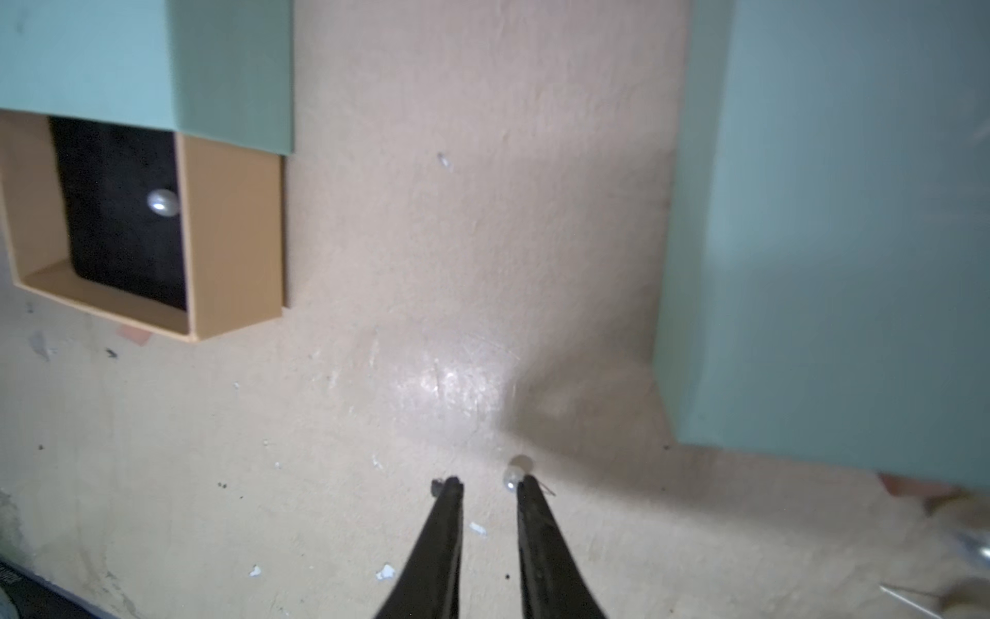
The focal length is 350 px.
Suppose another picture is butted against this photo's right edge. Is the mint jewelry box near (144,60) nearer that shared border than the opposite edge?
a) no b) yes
a)
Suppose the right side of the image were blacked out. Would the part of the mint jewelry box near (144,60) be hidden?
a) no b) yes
a)
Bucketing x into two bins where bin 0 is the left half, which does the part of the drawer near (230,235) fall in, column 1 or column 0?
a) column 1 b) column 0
b)
